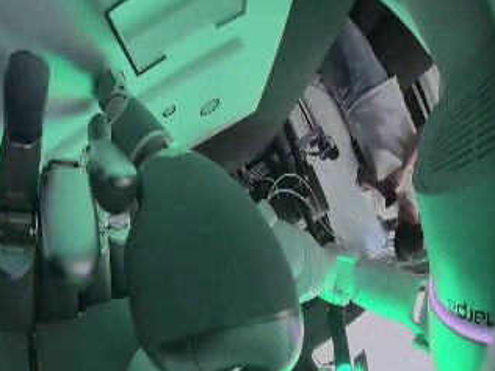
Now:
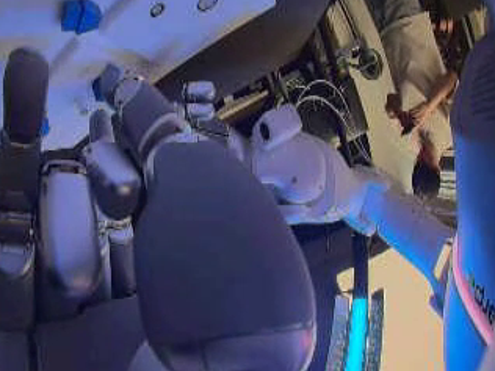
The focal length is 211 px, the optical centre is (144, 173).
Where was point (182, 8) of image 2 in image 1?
[188, 112]
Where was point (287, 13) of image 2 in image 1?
[262, 116]
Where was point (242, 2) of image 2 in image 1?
[233, 108]
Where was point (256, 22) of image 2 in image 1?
[238, 125]
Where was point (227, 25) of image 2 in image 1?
[216, 128]
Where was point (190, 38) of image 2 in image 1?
[185, 138]
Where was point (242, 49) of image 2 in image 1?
[221, 148]
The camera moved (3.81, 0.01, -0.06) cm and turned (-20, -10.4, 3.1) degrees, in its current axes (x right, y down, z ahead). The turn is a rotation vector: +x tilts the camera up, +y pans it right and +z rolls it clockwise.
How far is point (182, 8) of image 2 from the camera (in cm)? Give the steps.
Same point in image 1: (188, 112)
Lens distortion: too large to triangulate
Depth by eye: about 15.6 cm
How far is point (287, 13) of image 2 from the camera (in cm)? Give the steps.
Same point in image 1: (262, 116)
Lens distortion: too large to triangulate
Depth by eye: about 23.9 cm
